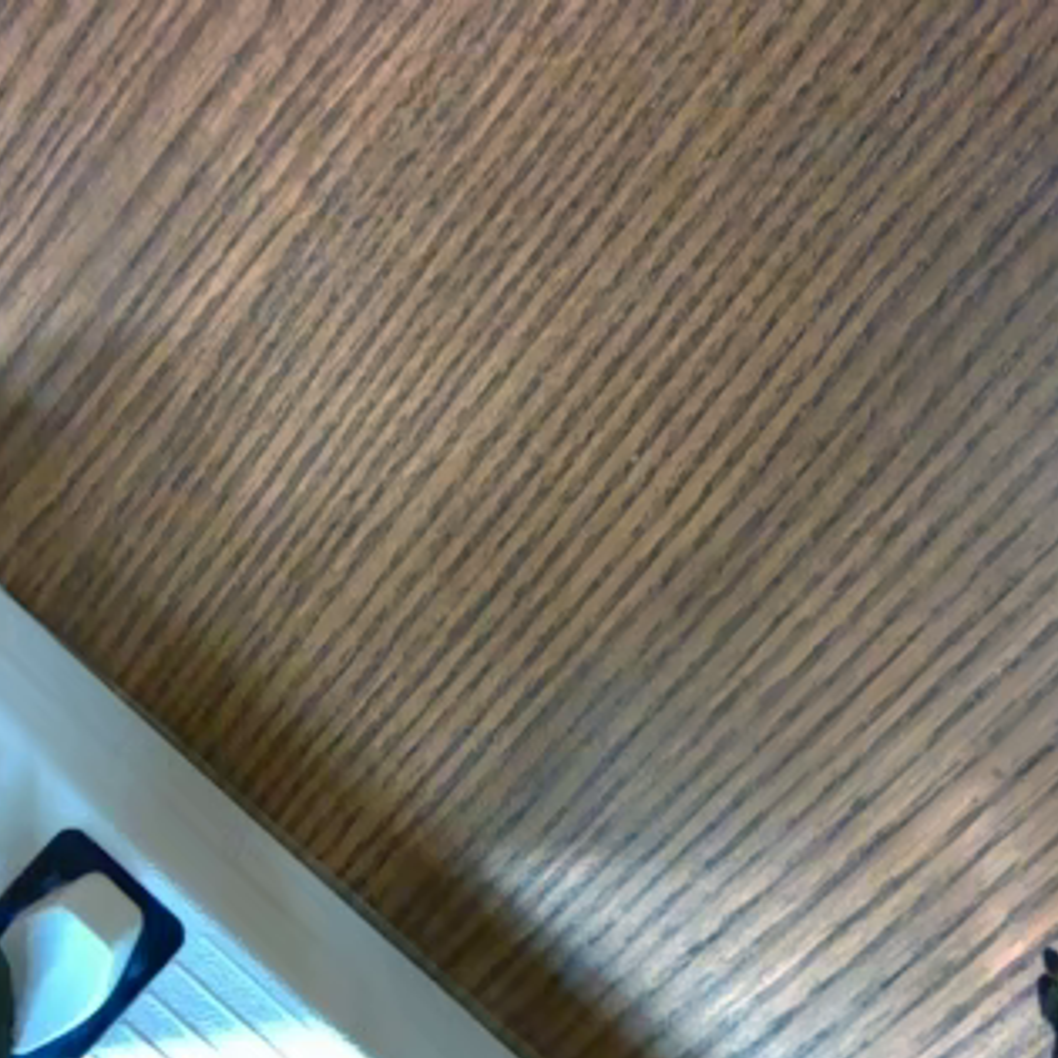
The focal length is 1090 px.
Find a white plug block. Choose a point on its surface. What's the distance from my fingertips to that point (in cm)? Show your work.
Where the fingertips would meet: at (531, 1001), depth ~ 9.5 cm
White plug block: at (68, 938), depth ~ 10.0 cm
Ahead = object depth - fingertip depth = 10.0 - 9.5 = 0.5 cm
Right of the fingertips ~ -4.3 cm
Down from the fingertips ~ -0.4 cm
Distance = sqrt(ahead**2 + right**2 + down**2) = sqrt(0.5**2 + (-4.3)**2 + (-0.4)**2) = 4.3 cm
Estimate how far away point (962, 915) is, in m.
0.11
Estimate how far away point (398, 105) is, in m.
0.10
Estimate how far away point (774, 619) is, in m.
0.11
